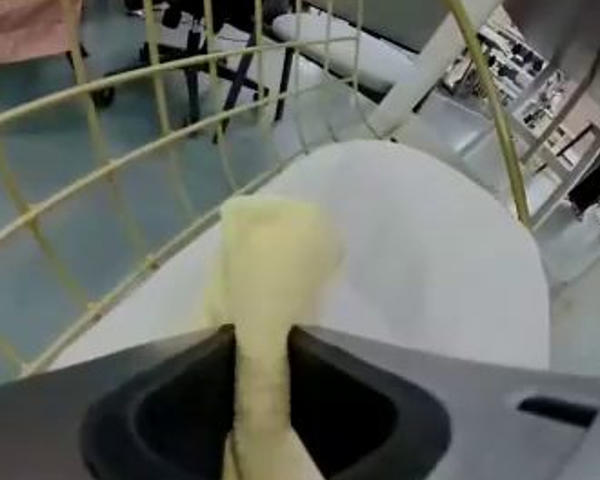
In the actual world, the white seat at (426, 251) is how far from the surface at (457, 246)? 0.033 m
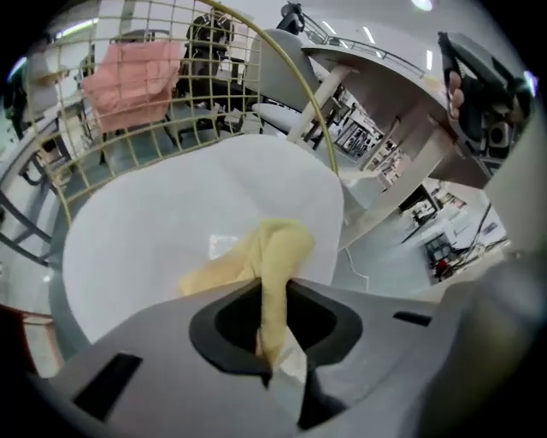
In the actual world, the surface at (179, 135) is how far from the surface at (209, 139)? 0.270 m
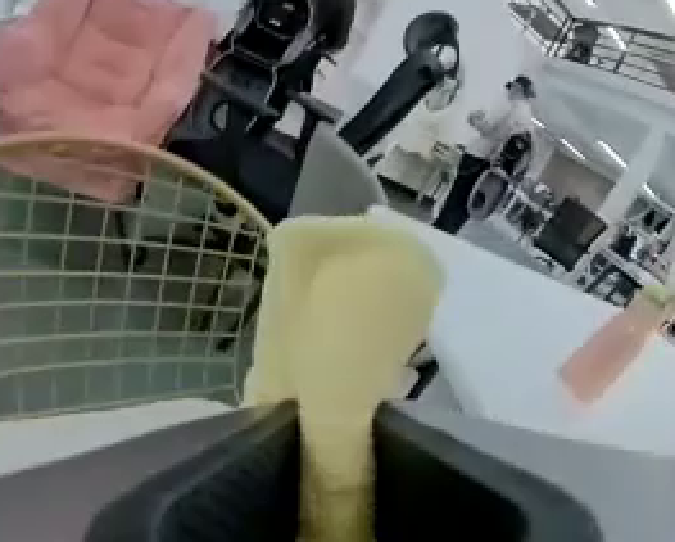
In the actual world, the pink armchair at (91, 68) is how far from the surface at (571, 360)? 1.621 m
